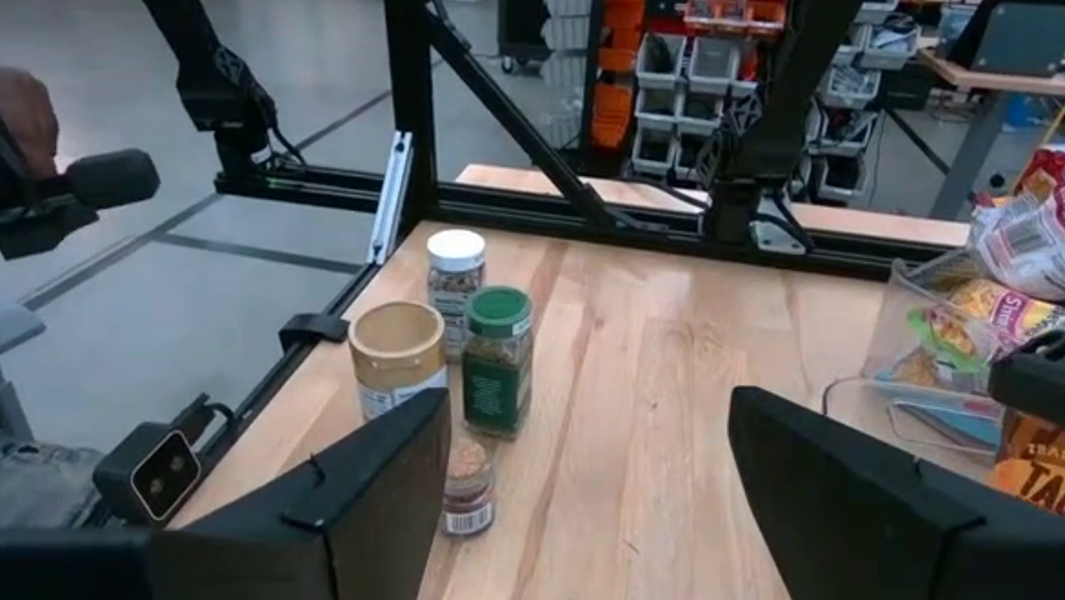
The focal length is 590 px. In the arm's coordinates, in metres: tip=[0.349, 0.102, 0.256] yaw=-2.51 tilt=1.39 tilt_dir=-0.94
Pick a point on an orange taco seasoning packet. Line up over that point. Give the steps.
Orange taco seasoning packet: pixel (1058, 473)
Spot straight below the gripper: below the picture
Gap right in the picture ≈ 0.234 m
Gap up in the picture ≈ 0.110 m
Picture right, in the arm's axes = (cos(yaw), sin(yaw)) = (cos(-2.51), sin(-2.51)) = (-0.807, -0.590)
Picture up, in the arm's axes = (-sin(yaw), cos(yaw)) = (0.590, -0.807)
Move = gap right × picture right + gap up × picture up = 0.234 × (-0.807, -0.590) + 0.110 × (0.590, -0.807) = (-0.124, -0.227) m
New position = tip + move = (0.349, 0.102) + (-0.124, -0.227) = (0.225, -0.125) m
Distance to move = √((-0.124)² + (-0.227)²) = 0.259 m
Already lined up (within 0.02 m)? 0.259 ≥ 0.02, so no
